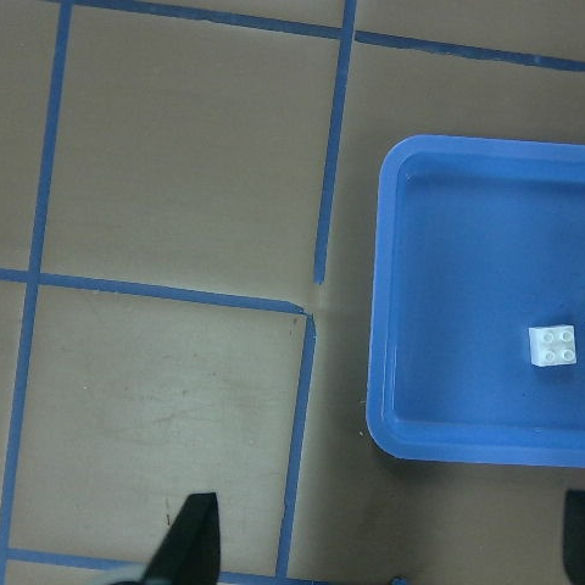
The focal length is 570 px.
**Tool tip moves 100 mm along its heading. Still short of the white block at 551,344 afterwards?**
yes

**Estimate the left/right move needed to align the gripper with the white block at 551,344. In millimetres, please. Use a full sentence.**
The side offset from the fingertips to the white block at 551,344 works out to 153 mm to the right.

